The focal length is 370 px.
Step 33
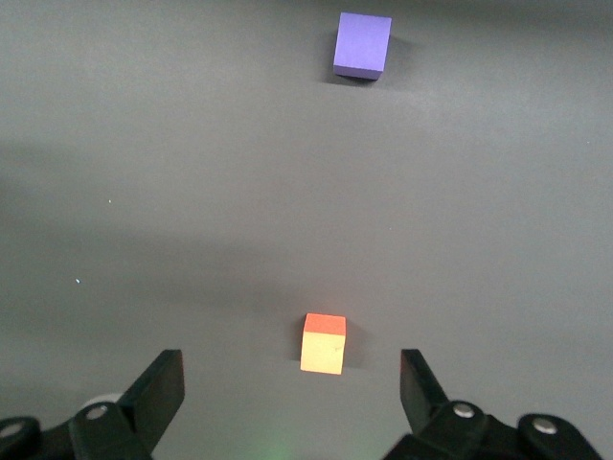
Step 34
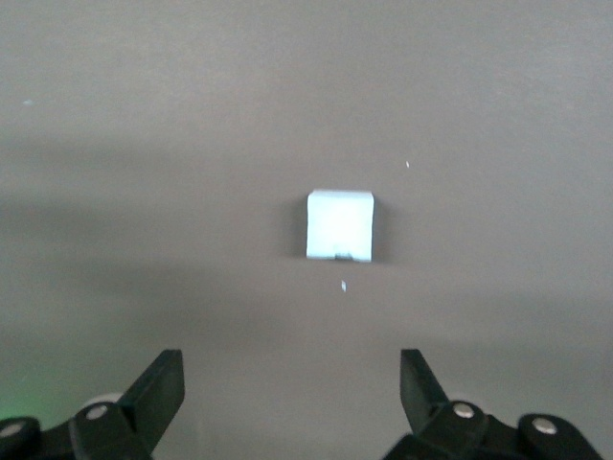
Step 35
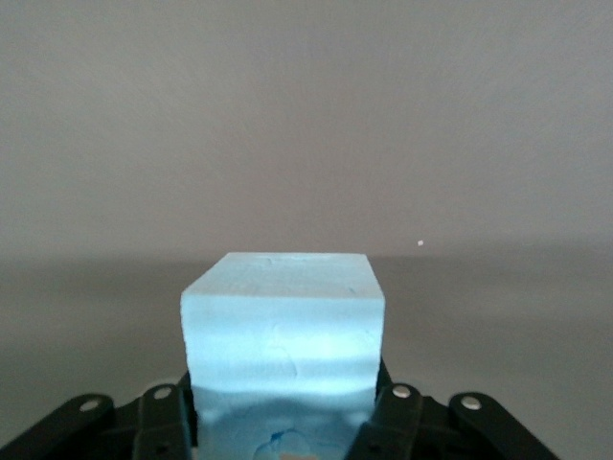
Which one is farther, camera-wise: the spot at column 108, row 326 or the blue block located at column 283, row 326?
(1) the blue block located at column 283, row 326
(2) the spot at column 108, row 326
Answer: 2
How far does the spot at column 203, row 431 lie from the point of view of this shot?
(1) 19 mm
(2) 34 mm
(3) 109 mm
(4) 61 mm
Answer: 3
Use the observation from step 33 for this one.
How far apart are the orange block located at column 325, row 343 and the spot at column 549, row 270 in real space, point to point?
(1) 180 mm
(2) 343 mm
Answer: 2
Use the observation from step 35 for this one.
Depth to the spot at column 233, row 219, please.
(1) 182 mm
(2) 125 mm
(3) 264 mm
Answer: 3
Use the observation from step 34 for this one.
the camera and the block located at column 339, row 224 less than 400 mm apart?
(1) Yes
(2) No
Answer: 1
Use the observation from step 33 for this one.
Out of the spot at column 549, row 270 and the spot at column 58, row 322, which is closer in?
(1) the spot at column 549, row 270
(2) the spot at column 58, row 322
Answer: 1
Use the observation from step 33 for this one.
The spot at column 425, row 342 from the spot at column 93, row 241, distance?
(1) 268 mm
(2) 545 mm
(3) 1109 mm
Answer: 2
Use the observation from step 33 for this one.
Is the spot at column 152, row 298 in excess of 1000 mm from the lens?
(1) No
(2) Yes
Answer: 1
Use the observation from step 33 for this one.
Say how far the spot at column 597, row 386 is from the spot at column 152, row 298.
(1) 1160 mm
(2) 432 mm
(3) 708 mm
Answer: 3
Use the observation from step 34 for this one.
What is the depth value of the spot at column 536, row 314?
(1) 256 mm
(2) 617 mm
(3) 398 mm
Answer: 3
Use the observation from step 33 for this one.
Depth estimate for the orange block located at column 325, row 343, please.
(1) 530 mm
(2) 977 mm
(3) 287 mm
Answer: 1
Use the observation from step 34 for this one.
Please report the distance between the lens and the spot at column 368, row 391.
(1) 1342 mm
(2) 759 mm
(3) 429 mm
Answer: 3
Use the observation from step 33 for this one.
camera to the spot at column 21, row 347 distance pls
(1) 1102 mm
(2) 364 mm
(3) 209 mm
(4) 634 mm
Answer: 4
